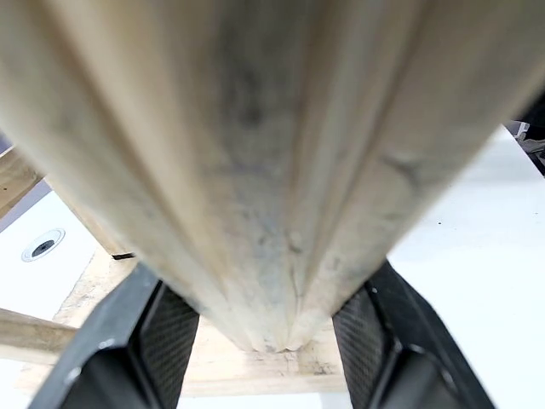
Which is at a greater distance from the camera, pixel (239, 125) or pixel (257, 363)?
pixel (257, 363)

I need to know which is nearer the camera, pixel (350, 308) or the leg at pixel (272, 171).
leg at pixel (272, 171)

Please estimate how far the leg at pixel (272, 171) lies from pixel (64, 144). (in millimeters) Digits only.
33

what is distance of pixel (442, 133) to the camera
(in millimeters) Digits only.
41

